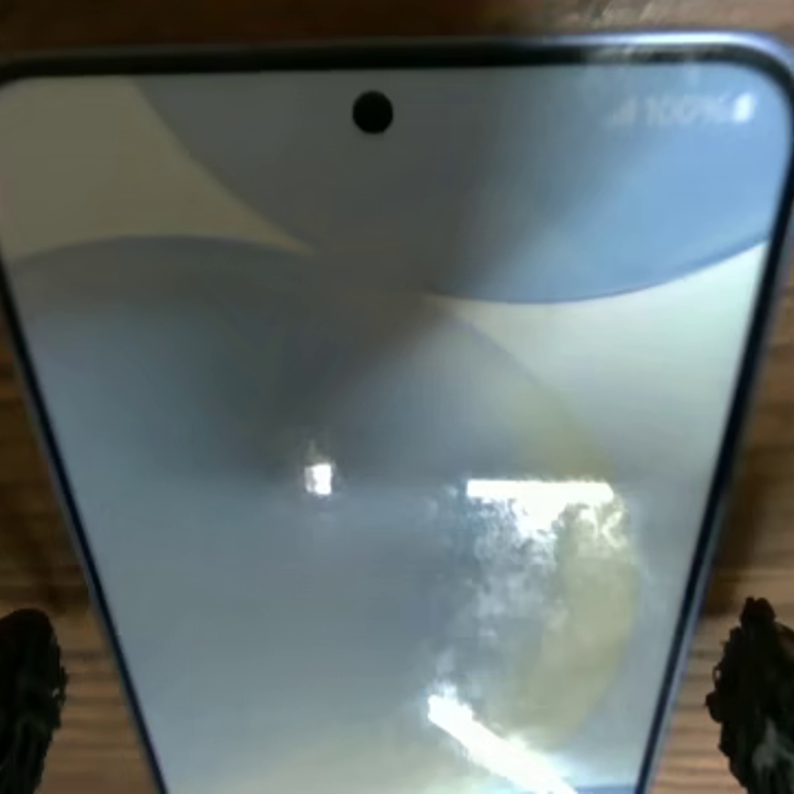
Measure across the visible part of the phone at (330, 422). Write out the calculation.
Physical size ≈ 8.4 cm
Opposite edges: (41, 433), (744, 408)
Apparent size = √((744 − 41)² + (433 − 408)²) = 703 px
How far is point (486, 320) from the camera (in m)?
0.077
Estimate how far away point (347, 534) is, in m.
0.091
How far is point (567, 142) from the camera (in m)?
0.069
